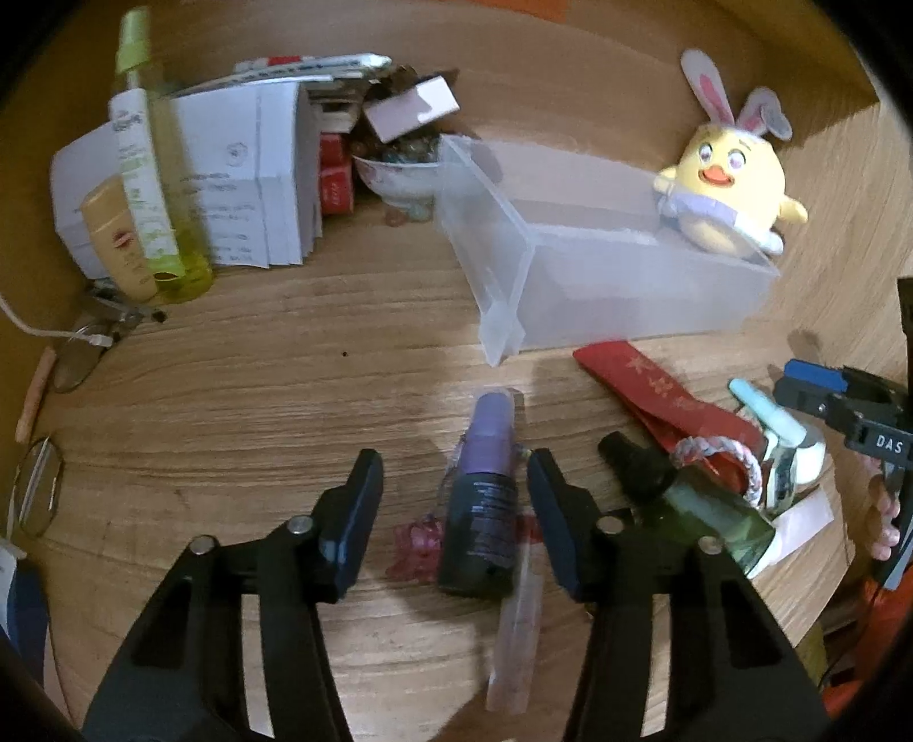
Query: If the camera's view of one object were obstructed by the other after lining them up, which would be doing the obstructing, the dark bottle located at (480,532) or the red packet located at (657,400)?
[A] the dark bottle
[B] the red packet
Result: [A]
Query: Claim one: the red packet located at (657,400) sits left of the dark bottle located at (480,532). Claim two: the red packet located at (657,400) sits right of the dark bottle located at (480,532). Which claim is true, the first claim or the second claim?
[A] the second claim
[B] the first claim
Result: [A]
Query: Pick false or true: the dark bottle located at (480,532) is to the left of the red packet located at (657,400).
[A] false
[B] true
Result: [B]
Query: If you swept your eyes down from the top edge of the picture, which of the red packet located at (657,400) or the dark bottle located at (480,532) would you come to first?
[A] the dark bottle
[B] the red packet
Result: [B]
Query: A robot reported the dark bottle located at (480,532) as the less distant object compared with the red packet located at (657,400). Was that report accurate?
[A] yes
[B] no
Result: [A]
